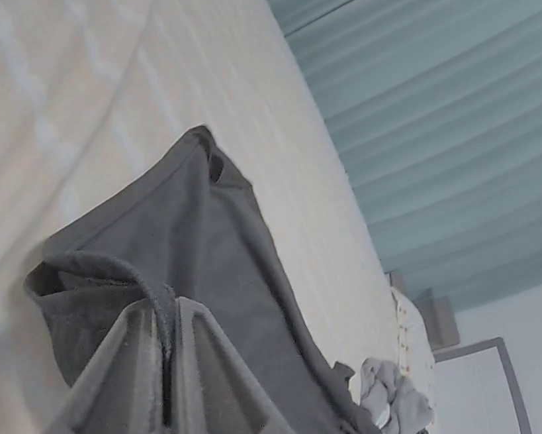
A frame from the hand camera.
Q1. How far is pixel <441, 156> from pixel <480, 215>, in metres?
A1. 0.371 metres.

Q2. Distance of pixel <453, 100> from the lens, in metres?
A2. 1.437 metres.

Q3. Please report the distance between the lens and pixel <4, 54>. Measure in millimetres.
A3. 140 millimetres.

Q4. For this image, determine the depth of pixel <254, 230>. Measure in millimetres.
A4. 372 millimetres.

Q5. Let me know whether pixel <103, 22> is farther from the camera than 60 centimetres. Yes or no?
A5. No.

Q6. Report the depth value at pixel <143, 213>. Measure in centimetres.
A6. 22.9 centimetres.

